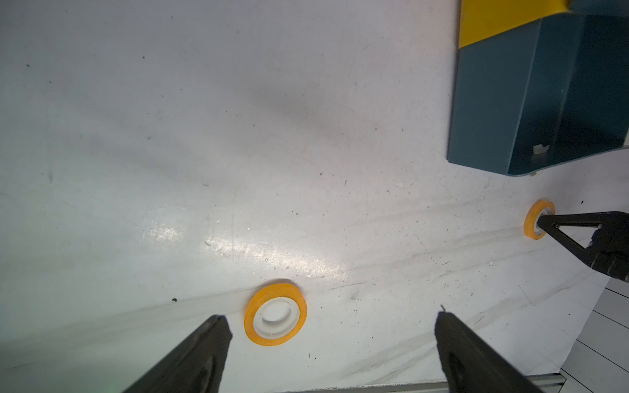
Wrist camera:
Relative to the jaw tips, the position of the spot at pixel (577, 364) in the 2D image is lower.
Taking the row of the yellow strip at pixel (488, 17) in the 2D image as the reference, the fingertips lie below it.
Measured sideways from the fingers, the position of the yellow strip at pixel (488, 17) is 0.125 m to the right.
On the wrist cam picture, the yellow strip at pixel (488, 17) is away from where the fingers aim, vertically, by 0.127 m up.
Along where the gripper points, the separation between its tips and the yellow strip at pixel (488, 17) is 0.143 m.
